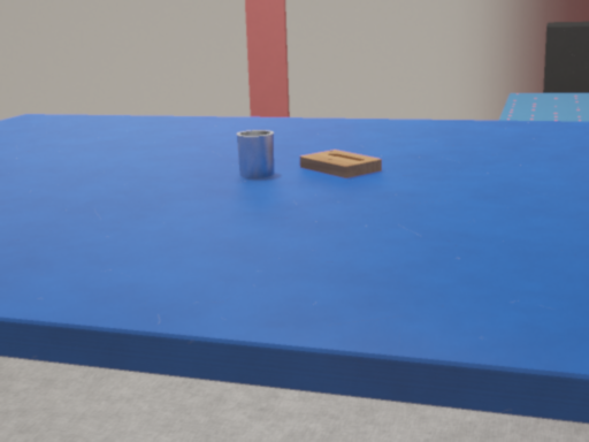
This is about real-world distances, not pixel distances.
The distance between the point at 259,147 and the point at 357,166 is 114 millimetres.
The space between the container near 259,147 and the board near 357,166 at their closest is 38 millimetres.
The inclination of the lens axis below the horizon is 16 degrees.
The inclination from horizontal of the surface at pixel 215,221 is 0 degrees.
